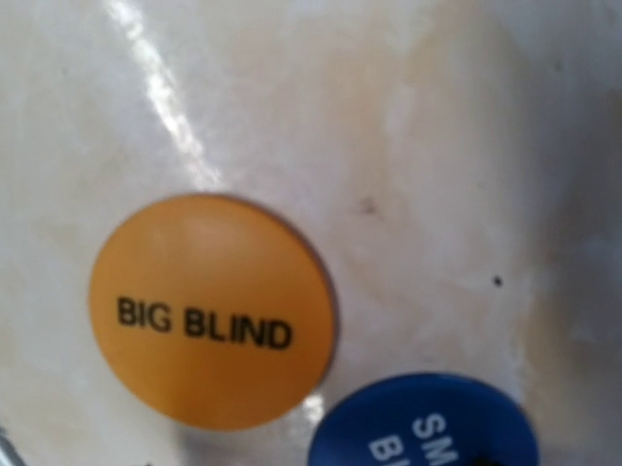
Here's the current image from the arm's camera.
### From where this photo was taken, how far away is the blue round button at column 428, row 427? (Unit: centimetres) Round it. Format: JSON
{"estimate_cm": 9}

### What is the distance between the camera and pixel column 352, row 381? (Unit: centimetres) Round it. Format: JSON
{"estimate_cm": 9}

### Pixel column 332, row 395 is how far from the camera? (Unit: centimetres) Round it. Format: JSON
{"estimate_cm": 10}

### Between the blue round button at column 428, row 427 and pixel column 323, row 153, what's the distance? (Unit: centimetres) Round it. Format: JSON
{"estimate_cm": 6}

### how far is pixel column 14, row 104 from pixel column 352, row 381 in real life
(Unit: centimetres) Round it. Format: JSON
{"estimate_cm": 9}

### Any idea how far pixel column 112, row 209 is from pixel column 332, row 395? (Unit: centimetres) Round it. Format: JSON
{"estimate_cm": 6}

### How far is pixel column 84, row 258 from me, looking through this camera? (Unit: centimetres) Round it. Format: JSON
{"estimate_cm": 9}

